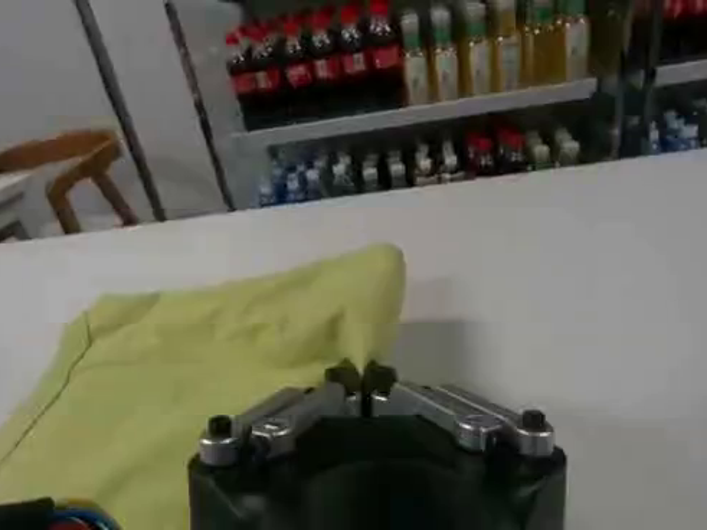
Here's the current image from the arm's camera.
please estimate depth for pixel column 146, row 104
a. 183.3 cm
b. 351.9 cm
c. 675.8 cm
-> a. 183.3 cm
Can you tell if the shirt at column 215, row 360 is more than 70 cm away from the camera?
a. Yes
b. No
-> b. No
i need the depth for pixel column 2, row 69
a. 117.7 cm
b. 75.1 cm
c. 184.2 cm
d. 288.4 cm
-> c. 184.2 cm
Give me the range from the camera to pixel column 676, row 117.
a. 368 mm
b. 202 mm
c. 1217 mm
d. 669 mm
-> c. 1217 mm
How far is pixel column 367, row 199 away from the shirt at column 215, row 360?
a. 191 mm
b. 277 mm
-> b. 277 mm
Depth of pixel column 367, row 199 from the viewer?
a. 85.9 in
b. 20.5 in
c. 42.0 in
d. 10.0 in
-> b. 20.5 in
